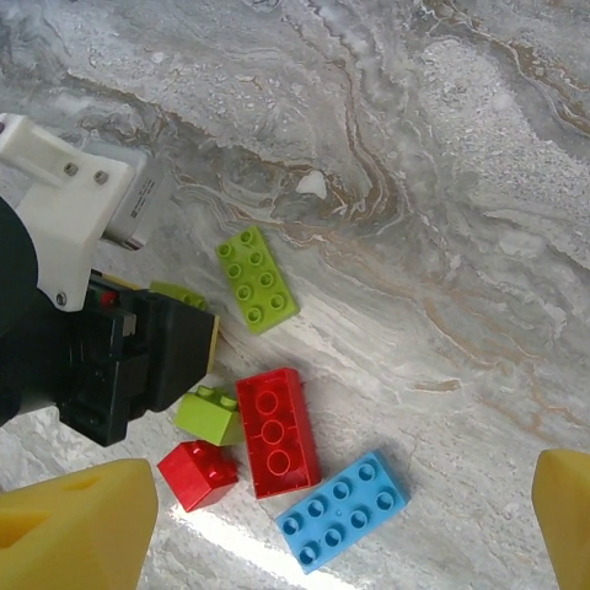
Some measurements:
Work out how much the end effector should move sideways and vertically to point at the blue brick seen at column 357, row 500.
right by 0.9 centimeters and down by 12.5 centimeters
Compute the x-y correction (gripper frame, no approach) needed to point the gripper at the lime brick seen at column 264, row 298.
left by 4.5 centimeters and down by 5.3 centimeters
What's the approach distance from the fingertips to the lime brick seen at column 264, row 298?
~19.3 centimeters
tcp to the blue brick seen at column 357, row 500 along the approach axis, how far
~10.5 centimeters
